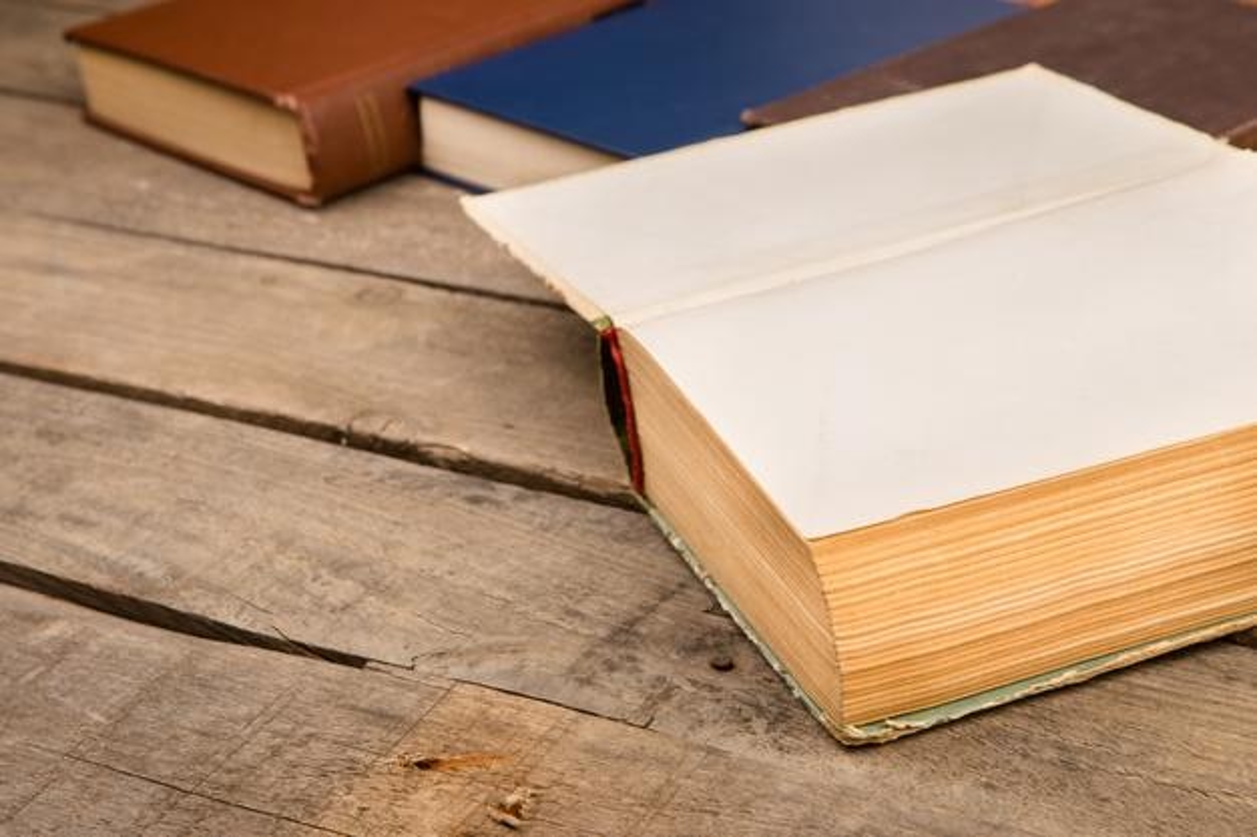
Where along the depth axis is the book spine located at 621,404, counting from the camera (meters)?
Looks like 0.72 m.

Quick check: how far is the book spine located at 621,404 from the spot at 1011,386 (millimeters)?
128 mm

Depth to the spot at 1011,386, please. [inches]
Depth: 25 in.

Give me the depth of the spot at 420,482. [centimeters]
Maybe 74 cm.

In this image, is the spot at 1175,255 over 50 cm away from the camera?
yep

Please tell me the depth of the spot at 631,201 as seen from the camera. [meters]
Close to 0.76 m.

